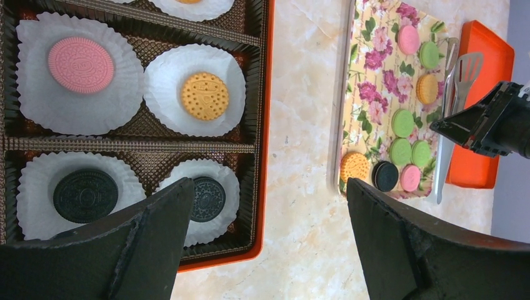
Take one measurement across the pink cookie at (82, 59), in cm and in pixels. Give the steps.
Real size ≈ 4.4 cm
Opposite edges: (72, 90), (89, 40)
Size in the image = sqrt((89 - 72)^2 + (90 - 40)^2) = 53 px
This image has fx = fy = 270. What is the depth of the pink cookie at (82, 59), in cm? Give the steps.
Distance = focal length * real size / size in the image = 270 * 4.4 / 53 = 22.4 cm
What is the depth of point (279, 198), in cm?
33.9
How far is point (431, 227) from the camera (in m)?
0.080
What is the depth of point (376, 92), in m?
0.410
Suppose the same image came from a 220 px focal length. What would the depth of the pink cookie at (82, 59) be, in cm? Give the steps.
Distance = focal length * real size / size in the image = 220 * 4.4 / 53 = 18.3 cm
